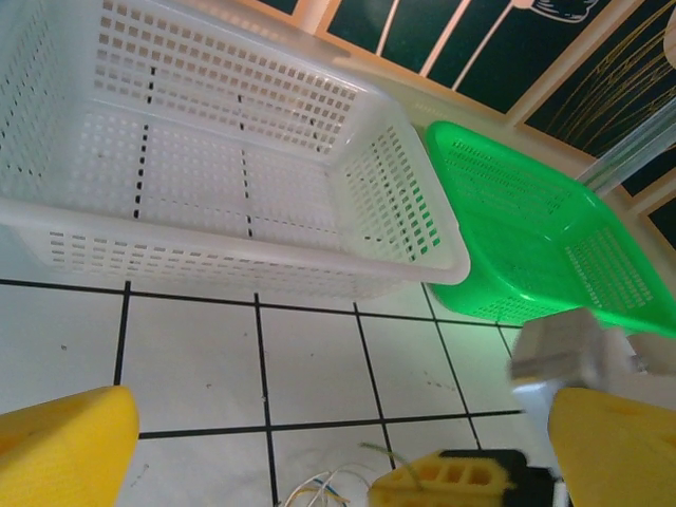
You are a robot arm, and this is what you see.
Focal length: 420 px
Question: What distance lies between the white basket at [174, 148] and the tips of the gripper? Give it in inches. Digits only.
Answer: 14.7

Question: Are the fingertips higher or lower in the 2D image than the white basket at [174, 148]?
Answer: lower

